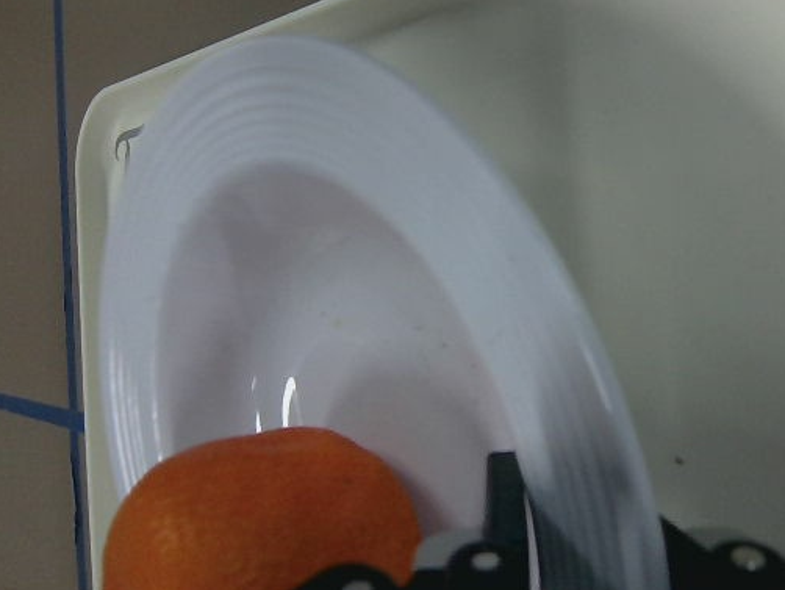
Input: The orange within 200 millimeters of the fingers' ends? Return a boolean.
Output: true
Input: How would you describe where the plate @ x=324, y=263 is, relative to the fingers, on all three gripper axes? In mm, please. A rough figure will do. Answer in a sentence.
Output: Using the gripper's own axes, the move from the fingertips to the plate is 58 millimeters to the left, 46 millimeters up and 40 millimeters forward.
